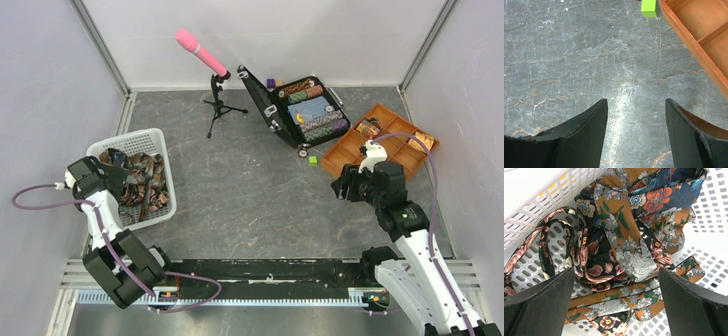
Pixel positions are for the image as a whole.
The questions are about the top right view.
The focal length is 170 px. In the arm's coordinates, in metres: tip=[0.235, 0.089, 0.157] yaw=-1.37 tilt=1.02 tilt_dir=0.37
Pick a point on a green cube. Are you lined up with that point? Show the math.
Green cube: at (649, 7)
Where the gripper would land if lowered straight down: (660, 101)
Error right in the image ≈ -0.011 m
Error up in the image ≈ 0.159 m
Image right, in the arm's axes = (cos(yaw), sin(yaw)) = (cos(-1.37), sin(-1.37)) = (0.199, -0.980)
Image up, in the arm's axes = (-sin(yaw), cos(yaw)) = (0.980, 0.199)
Move = error right × image right + error up × image up = -0.011 × (0.199, -0.980) + 0.159 × (0.980, 0.199) = (0.154, 0.042) m
Goal = tip + move = (0.235, 0.089) + (0.154, 0.042) = (0.389, 0.131) m
Distance to move = √(0.154² + 0.042²) = 0.160 m
Lined up (within 0.02 m)? 0.160 ≥ 0.02, so no
